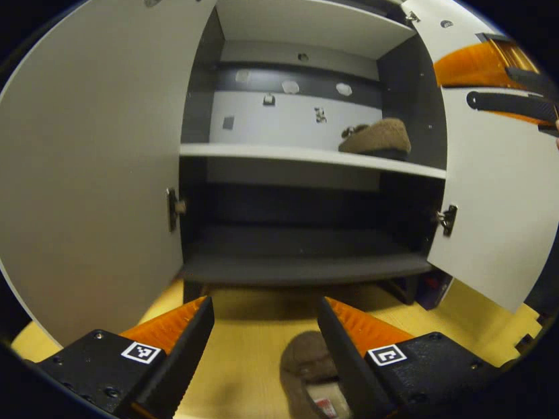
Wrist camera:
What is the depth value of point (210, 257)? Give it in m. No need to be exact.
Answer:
Around 0.33 meters.
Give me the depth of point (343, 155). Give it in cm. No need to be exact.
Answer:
28 centimeters.
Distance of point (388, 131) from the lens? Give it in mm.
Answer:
It's roughly 304 millimeters from the lens.
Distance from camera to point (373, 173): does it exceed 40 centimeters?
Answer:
Yes.
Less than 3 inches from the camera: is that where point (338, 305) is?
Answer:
No.
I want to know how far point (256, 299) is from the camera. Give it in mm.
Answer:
Its depth is about 396 millimeters.
